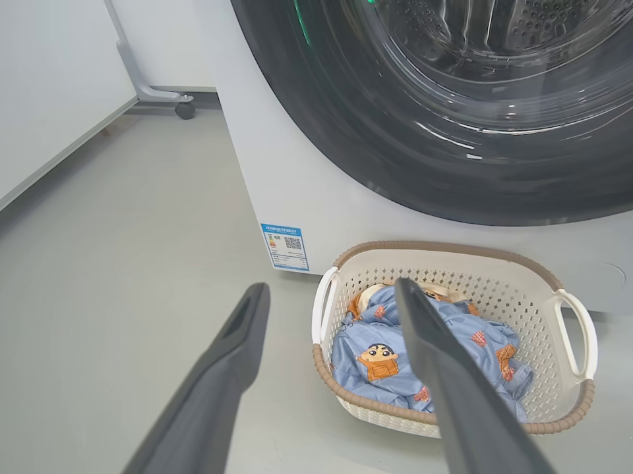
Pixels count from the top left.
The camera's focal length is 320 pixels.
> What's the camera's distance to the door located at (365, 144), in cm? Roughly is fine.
Depth: 35 centimeters.
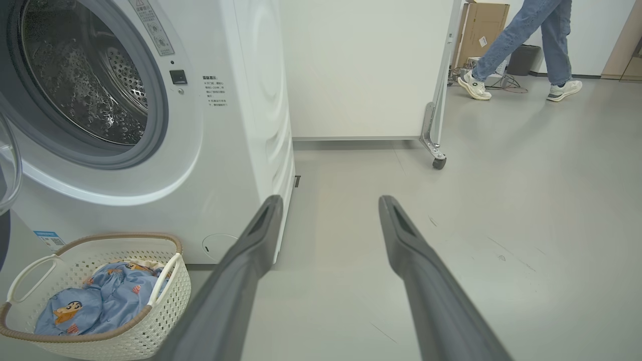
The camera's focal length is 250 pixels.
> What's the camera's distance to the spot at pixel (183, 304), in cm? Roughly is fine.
Depth: 53 centimeters.
